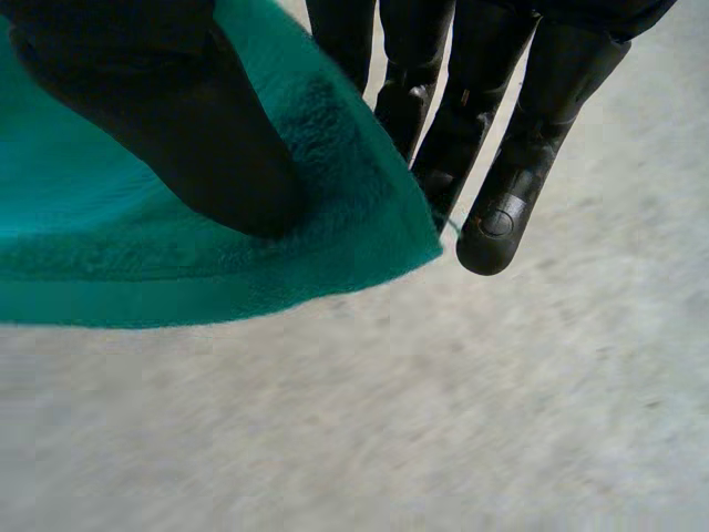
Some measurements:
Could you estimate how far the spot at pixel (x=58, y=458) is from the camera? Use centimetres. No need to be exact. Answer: approximately 48 centimetres
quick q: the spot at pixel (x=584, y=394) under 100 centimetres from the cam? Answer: yes
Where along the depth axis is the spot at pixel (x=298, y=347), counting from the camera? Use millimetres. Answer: approximately 557 millimetres
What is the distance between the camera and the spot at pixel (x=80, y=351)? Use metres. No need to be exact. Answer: approximately 0.51 metres
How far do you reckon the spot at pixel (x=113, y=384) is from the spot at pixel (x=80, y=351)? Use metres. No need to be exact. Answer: approximately 0.06 metres
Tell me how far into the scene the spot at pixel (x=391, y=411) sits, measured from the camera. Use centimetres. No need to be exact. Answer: approximately 56 centimetres
